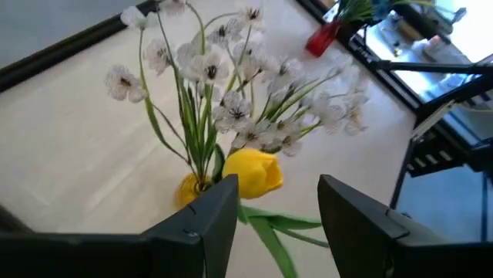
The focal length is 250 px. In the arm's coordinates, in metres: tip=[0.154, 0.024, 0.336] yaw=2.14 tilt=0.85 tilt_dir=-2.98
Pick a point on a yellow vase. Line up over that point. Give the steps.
Yellow vase: at (192, 188)
Spot straight below the gripper: (167, 232)
Error right in the image ≈ 0.020 m
Error up in the image ≈ 0.059 m
Image right, in the arm's axes = (cos(yaw), sin(yaw)) = (cos(2.14), sin(2.14)) = (-0.539, 0.842)
Image up, in the arm's axes = (-sin(yaw), cos(yaw)) = (-0.842, -0.539)
Move = error right × image right + error up × image up = 0.020 × (-0.539, 0.842) + 0.059 × (-0.842, -0.539) = (-0.060, -0.015) m
New position = tip + move = (0.154, 0.024) + (-0.060, -0.015) = (0.094, 0.009) m
Distance to move = √((-0.060)² + (-0.015)²) = 0.062 m
Lined up before moving (within 0.02 m)? 0.062 ≥ 0.02, so no
